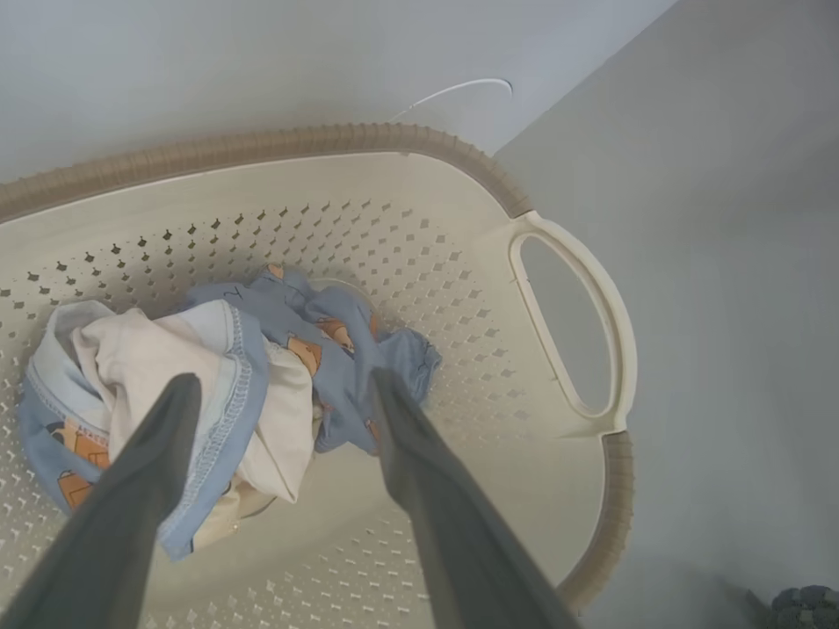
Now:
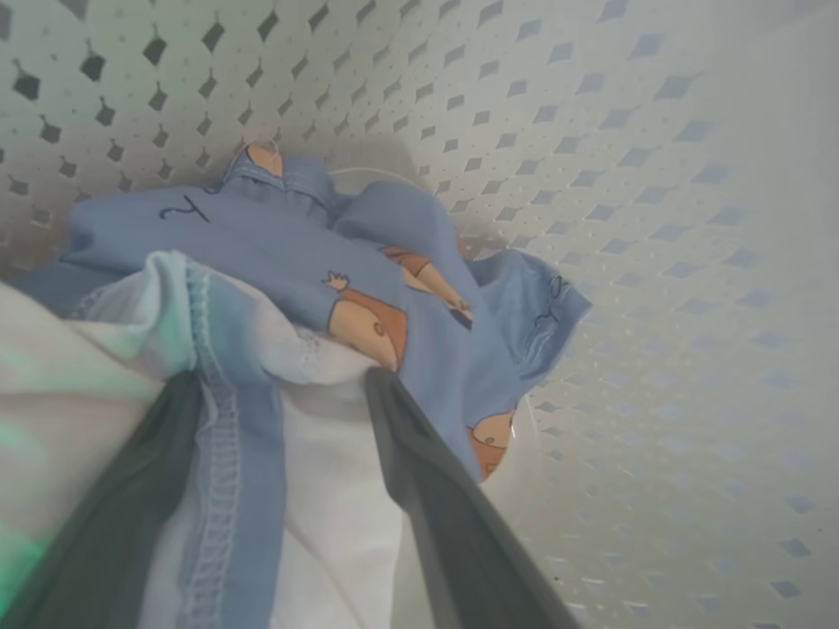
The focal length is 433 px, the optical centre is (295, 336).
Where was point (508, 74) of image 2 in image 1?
[395, 241]
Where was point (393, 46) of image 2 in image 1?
[337, 227]
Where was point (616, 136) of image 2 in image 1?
[447, 273]
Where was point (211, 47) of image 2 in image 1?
[254, 227]
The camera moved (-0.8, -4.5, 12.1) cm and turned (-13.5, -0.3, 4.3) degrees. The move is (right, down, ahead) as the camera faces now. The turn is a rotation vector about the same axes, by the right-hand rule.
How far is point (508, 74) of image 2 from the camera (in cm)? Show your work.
In image 1: (395, 241)
Lens distortion: small
With the camera's turn undone = (395, 241) rotated by (13.5, 0.3, -4.3) degrees = (394, 118)
Shift in x = 394 - 508 = -114 px
Pixels from centre = 394 - 295 = 99 px
Depth = (focal length · move right - pixels from centre · move ahead) / shift = (433 · (-0.8) - 99 · 12.1) / (-114) = (-346.4 - 1197.9) / (-114) = -1544.3 / (-114) = 13.5 cm
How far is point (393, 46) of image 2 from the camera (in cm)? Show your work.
In image 1: (337, 227)
Lens distortion: small
With the camera's turn undone = (337, 227) rotated by (13.5, 0.3, -4.3) degrees = (330, 106)
Shift in x = 330 - 393 = -63 px
Pixels from centre = 330 - 295 = 35 px
Depth = (focal length · move right - pixels from centre · move ahead) / shift = (433 · (-0.8) - 35 · 12.1) / (-63) = (-346.4 - 423.5) / (-63) = -769.9 / (-63) = 12.2 cm
